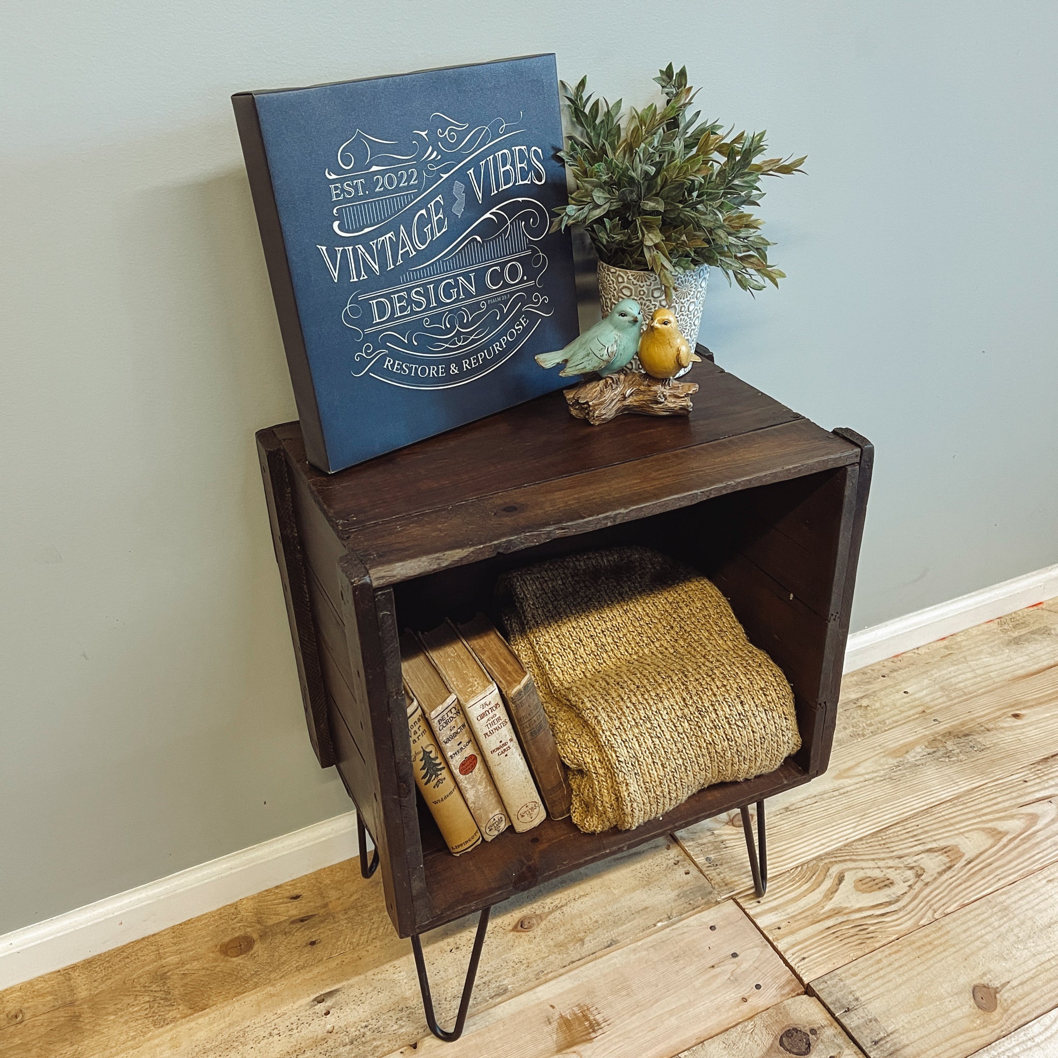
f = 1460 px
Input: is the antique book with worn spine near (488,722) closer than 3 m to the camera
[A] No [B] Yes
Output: [B] Yes
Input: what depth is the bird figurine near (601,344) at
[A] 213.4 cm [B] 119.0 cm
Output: [B] 119.0 cm
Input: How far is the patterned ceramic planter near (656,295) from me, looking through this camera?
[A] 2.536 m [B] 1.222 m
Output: [B] 1.222 m
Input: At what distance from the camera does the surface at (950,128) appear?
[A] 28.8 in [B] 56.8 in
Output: [B] 56.8 in
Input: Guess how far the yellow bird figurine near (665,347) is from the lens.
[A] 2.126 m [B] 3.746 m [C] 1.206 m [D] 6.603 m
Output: [C] 1.206 m
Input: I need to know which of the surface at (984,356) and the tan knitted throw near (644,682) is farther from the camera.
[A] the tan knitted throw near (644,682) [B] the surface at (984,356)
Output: [B] the surface at (984,356)
